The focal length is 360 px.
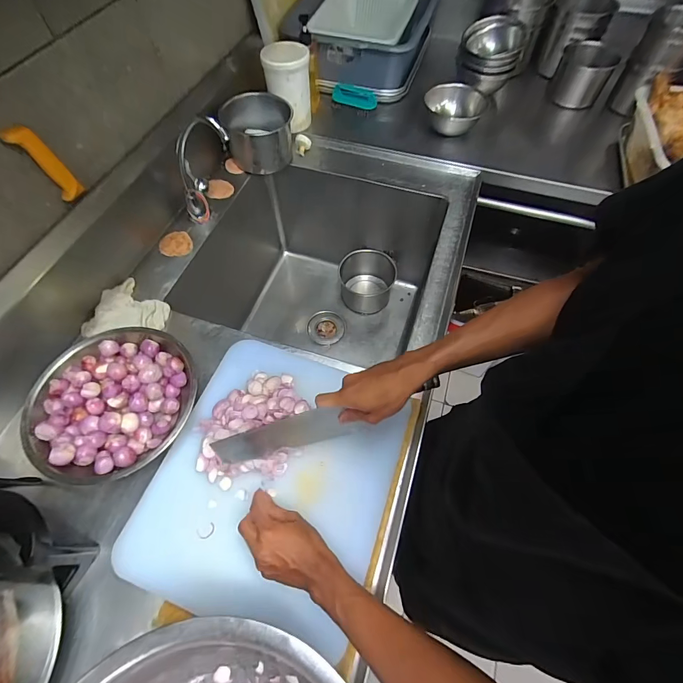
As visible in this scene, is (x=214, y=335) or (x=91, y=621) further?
(x=214, y=335)

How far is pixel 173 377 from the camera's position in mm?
619

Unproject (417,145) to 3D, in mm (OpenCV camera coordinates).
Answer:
(244, -626, 1140)

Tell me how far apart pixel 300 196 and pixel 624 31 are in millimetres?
969

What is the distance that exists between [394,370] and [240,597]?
0.38 metres

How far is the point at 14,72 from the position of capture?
1.695 ft

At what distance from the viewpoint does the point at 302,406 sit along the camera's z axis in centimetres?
58.7

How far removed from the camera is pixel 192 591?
0.48m

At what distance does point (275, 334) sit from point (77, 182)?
2.051ft

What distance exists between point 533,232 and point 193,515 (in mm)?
1585

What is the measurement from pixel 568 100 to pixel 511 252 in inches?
22.19

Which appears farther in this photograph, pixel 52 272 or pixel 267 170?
pixel 267 170

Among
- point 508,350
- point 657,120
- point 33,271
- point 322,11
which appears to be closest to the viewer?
point 508,350

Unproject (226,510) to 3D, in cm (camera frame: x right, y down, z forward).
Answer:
(-17.0, 25.0, 52.9)

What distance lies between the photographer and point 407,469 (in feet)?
1.88

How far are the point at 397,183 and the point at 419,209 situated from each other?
0.307 ft

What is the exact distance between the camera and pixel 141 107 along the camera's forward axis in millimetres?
754

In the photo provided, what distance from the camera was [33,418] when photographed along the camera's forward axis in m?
0.55

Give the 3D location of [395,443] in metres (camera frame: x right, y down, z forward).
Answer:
(0.088, 0.166, 0.584)

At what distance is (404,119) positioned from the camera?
1.11m

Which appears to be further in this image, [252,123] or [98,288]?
[252,123]

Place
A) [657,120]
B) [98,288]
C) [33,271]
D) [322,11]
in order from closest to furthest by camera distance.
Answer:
[33,271], [98,288], [657,120], [322,11]

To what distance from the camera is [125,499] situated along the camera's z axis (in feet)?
1.88
